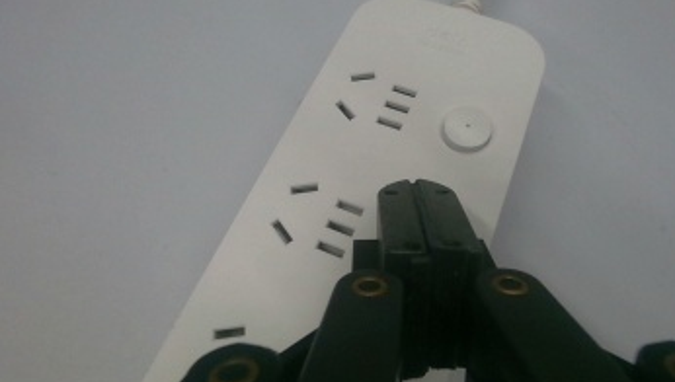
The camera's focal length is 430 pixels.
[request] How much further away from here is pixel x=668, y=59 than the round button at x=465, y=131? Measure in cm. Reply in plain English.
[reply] Around 4.3 cm deeper.
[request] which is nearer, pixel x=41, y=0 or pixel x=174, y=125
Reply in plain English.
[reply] Looks like pixel x=174, y=125.
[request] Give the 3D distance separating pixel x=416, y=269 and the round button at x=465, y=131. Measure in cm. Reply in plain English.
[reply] 6.3 cm or so.
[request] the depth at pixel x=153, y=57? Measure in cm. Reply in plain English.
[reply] 18.8 cm from the camera.
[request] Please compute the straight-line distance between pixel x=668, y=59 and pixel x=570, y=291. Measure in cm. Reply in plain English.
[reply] Best guess: 11.1 cm.
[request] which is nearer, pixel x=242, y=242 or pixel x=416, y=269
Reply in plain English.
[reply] Pixel x=416, y=269 is nearer.
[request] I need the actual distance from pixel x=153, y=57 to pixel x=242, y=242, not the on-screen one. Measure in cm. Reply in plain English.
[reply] About 11.6 cm.
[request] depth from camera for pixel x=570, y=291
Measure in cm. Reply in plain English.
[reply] I'd say 13.1 cm.
